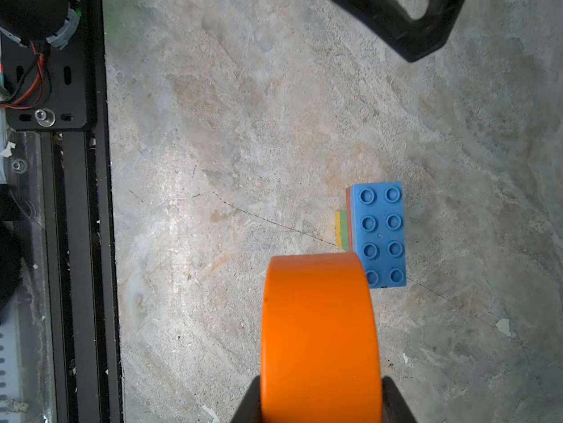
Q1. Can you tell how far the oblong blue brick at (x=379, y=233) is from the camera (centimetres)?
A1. 19

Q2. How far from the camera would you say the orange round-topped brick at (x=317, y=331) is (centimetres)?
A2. 8

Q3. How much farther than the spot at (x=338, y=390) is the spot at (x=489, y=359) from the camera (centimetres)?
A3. 22

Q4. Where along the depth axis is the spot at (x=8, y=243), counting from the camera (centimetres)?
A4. 30

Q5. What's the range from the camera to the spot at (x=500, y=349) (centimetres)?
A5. 29

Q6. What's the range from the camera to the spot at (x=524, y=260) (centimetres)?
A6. 29

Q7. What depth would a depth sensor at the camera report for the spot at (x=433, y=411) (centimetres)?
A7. 30

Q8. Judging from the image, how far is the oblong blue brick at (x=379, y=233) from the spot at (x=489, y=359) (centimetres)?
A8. 24

